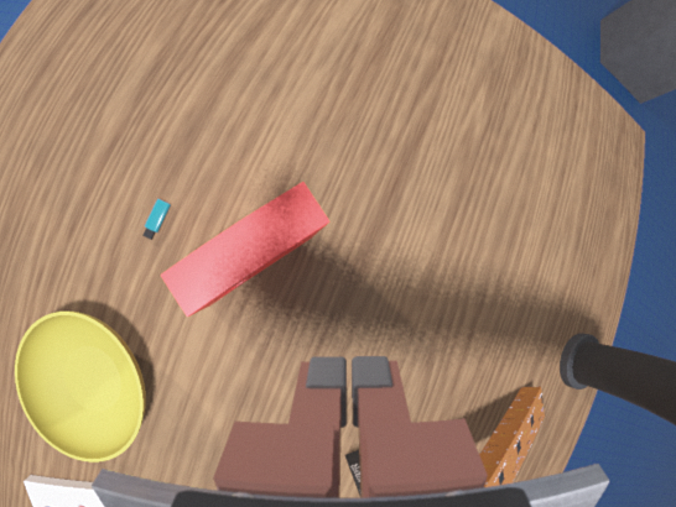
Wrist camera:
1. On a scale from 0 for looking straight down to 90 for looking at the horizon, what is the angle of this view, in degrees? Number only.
12
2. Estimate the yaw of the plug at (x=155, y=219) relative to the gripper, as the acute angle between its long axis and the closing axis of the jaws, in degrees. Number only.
65
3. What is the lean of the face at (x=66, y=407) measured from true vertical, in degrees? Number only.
59
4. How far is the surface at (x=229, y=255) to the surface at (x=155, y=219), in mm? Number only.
155
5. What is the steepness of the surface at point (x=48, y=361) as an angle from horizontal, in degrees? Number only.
34
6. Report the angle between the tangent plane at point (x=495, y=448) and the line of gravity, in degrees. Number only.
0
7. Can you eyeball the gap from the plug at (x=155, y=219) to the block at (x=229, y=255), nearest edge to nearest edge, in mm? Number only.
61
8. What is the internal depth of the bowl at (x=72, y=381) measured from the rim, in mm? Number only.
49
